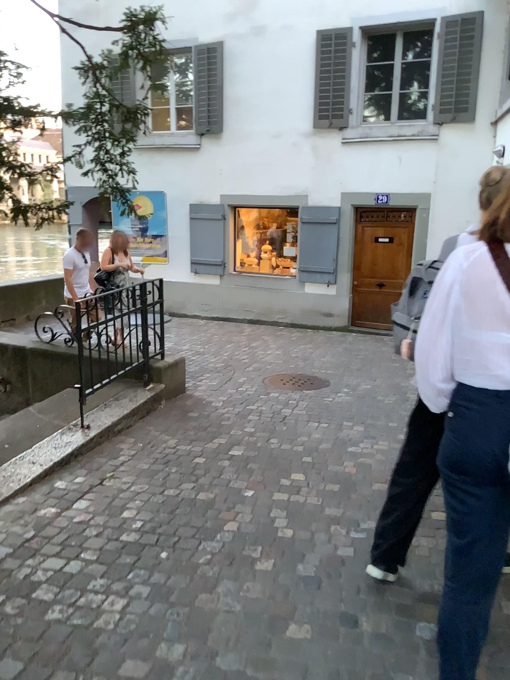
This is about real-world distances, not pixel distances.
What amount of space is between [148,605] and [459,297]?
1731 millimetres

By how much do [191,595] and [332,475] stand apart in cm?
142

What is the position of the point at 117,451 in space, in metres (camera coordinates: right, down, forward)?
(-0.96, 0.83, 3.96)

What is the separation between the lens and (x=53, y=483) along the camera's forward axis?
342cm

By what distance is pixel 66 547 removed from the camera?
2721 mm

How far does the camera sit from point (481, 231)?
58.7 inches

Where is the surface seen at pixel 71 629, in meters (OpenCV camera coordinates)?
(-0.69, 1.12, 2.13)

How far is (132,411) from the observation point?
15.4ft

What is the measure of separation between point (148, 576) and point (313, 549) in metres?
0.77

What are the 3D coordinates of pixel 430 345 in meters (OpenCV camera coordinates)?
(0.49, 0.04, 1.56)

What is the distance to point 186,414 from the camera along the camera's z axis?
190 inches

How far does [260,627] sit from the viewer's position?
214 centimetres

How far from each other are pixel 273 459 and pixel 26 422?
6.29 ft

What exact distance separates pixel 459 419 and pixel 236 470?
2.32 meters

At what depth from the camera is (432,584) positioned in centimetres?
244

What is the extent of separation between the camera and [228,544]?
108 inches

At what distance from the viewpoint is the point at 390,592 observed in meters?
2.37
